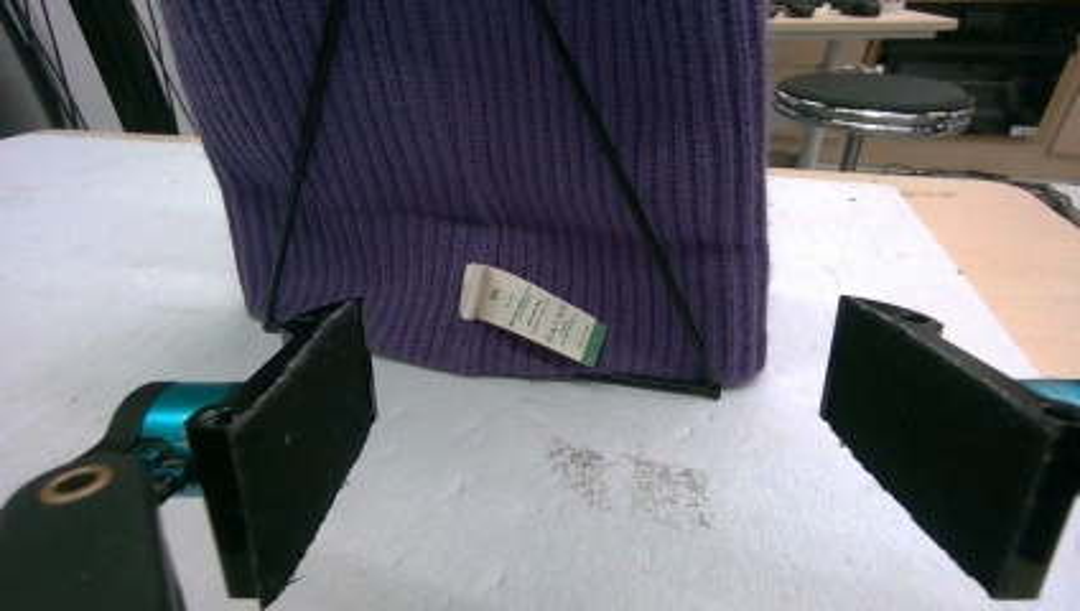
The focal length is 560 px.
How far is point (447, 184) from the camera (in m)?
0.201
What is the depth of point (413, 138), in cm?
19.0
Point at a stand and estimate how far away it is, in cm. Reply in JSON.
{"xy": [625, 192], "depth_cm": 17.1}
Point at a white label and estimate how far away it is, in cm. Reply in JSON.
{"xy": [531, 311], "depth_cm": 20.3}
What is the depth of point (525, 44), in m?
0.161
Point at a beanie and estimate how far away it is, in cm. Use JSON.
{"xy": [485, 164], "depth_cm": 19.1}
